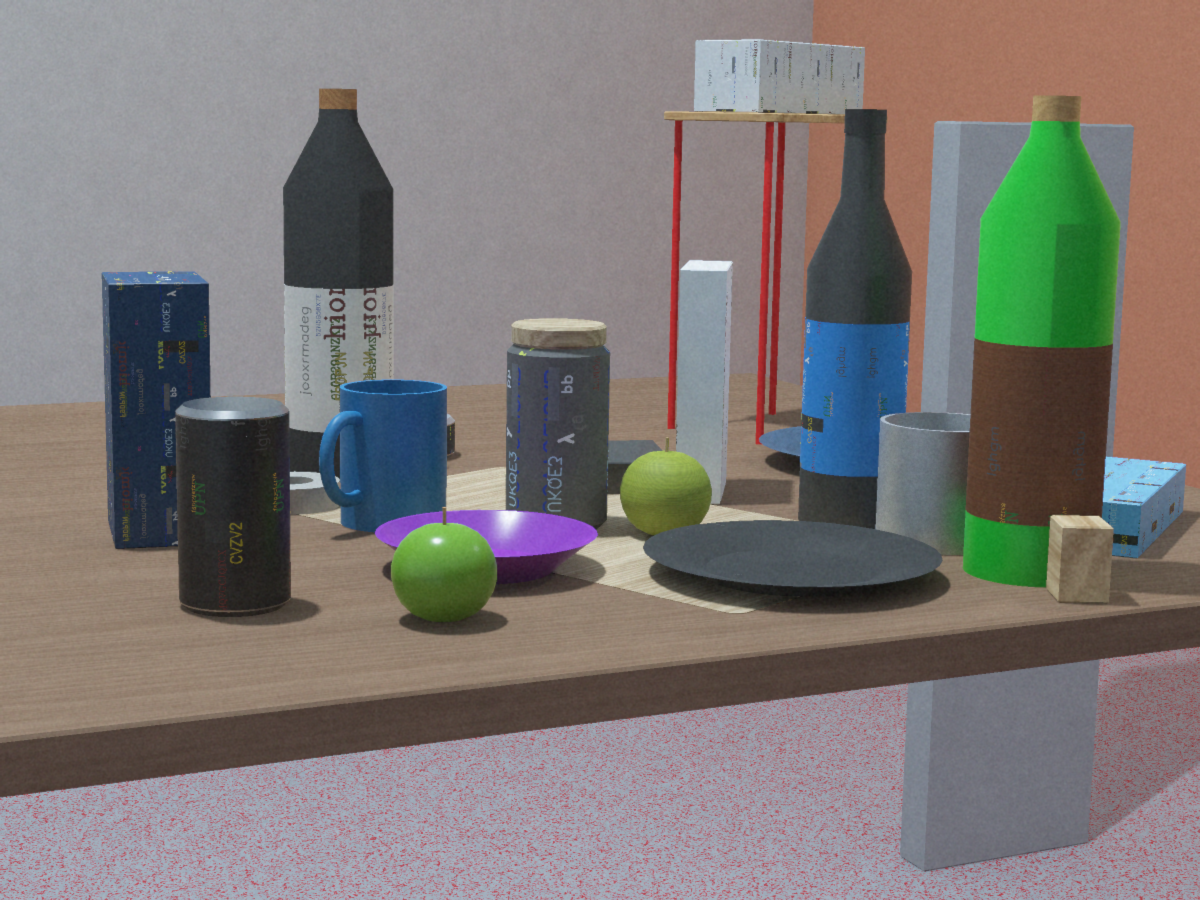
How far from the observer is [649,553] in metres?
1.24

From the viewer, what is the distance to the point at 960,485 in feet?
4.30

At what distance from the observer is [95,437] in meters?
1.73

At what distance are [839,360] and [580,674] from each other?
17.05 inches

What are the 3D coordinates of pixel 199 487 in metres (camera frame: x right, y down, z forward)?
(-0.232, 0.022, 1.110)

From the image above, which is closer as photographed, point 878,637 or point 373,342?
point 878,637

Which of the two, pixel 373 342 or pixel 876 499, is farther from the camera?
pixel 373 342

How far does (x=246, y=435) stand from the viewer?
110.4 cm

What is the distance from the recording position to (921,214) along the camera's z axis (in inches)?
211.20

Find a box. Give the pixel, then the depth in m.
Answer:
(777,77), 1.724 m

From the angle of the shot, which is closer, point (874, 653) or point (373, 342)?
point (874, 653)

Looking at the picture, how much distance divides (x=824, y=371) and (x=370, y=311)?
379 millimetres

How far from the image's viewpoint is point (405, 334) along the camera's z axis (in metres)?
4.80

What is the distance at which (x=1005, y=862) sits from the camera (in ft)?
10.64

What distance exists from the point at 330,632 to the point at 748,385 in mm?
1115

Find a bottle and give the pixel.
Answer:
[334, 274]

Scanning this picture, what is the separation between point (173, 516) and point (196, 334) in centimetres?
12.5

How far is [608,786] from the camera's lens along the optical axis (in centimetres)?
357.7

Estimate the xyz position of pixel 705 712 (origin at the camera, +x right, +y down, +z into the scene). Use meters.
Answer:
(0.222, 0.552, 4.034)
